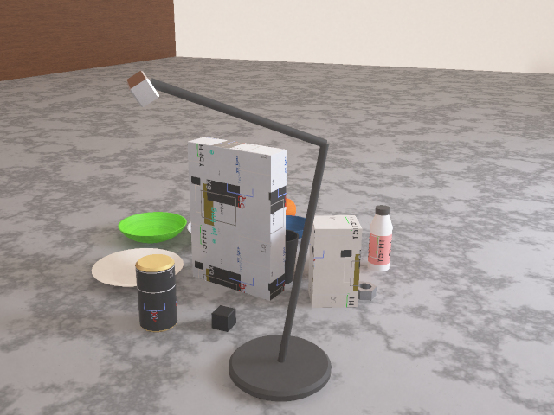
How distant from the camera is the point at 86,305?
3.536 feet

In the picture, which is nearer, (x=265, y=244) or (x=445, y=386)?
(x=445, y=386)

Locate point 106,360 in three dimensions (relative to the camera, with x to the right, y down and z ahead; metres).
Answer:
(-0.271, 0.244, 0.912)

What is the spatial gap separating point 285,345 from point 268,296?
23.1cm

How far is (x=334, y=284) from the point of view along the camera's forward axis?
106.6 centimetres

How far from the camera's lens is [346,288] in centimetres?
107.0

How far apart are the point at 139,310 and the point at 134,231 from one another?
1.480ft

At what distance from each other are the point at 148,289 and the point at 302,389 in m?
0.312

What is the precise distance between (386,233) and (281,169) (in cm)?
29.6

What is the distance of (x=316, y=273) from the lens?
1.056 meters

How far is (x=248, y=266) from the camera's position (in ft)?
3.632

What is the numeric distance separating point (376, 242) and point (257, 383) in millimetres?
482

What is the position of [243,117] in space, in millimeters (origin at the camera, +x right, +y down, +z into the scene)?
(-43, -116, 742)

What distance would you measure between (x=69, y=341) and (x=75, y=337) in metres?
0.013

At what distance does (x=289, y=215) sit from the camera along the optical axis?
144.8 centimetres

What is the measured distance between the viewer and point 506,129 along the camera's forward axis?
2679mm

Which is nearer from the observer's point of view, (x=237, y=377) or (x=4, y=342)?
(x=237, y=377)

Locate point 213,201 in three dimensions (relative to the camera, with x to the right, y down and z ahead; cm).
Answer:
(-12.3, -1.1, 111.0)

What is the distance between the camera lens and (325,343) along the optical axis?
96.7cm

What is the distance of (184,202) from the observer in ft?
5.393
